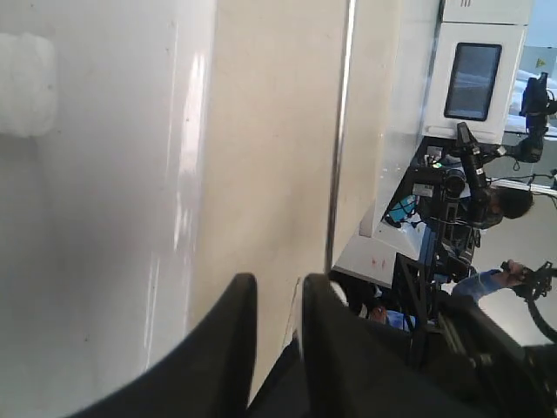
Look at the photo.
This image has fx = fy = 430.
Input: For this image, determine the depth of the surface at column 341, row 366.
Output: Approximately 7.3 centimeters.
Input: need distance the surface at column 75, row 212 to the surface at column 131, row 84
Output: Approximately 5.2 centimeters.
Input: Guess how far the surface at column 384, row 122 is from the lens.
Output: Approximately 76.0 centimeters.
